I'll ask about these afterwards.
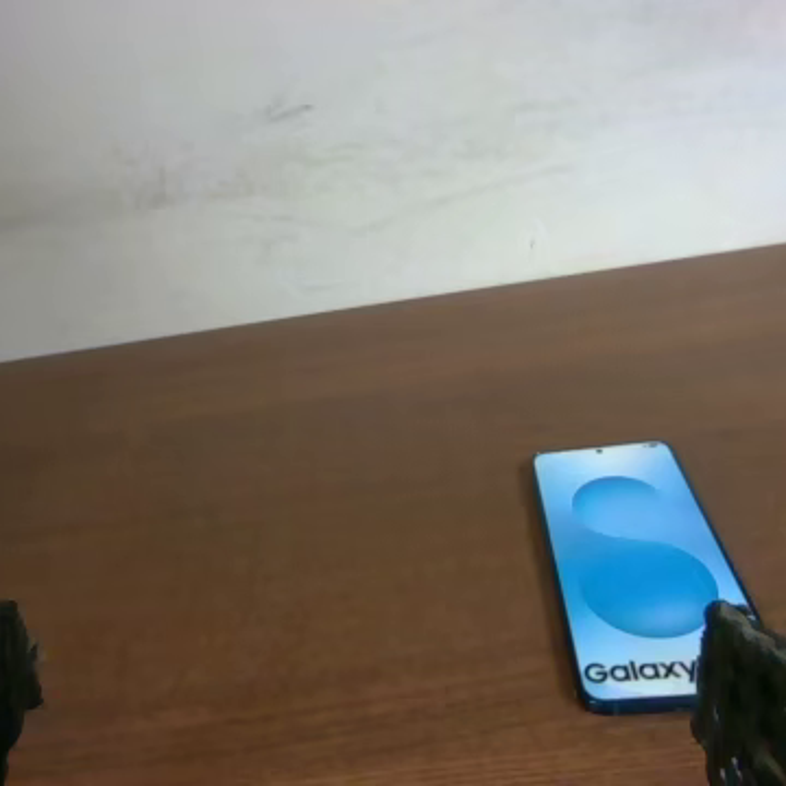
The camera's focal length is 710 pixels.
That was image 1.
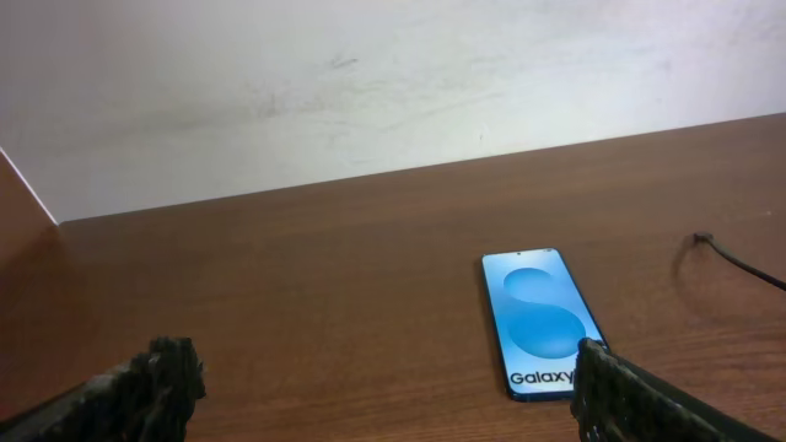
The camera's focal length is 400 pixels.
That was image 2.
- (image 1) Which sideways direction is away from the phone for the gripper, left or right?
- Left.
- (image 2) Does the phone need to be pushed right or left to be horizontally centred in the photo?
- Left.
